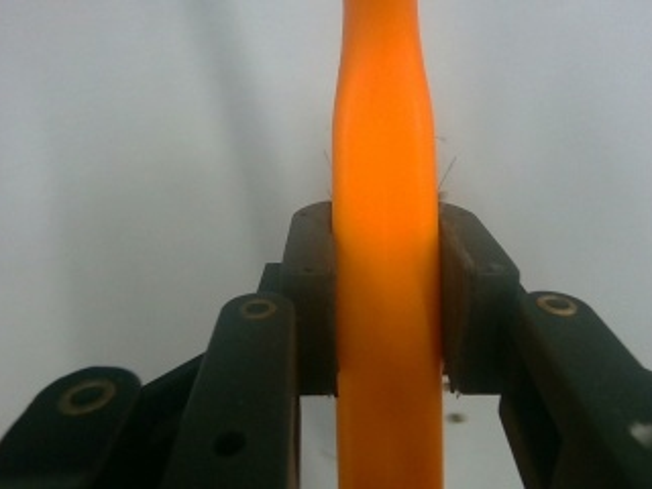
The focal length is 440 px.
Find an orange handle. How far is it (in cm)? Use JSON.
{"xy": [386, 198], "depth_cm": 8.2}
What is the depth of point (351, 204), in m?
0.083
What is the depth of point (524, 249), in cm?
20.6
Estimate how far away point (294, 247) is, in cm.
8.6
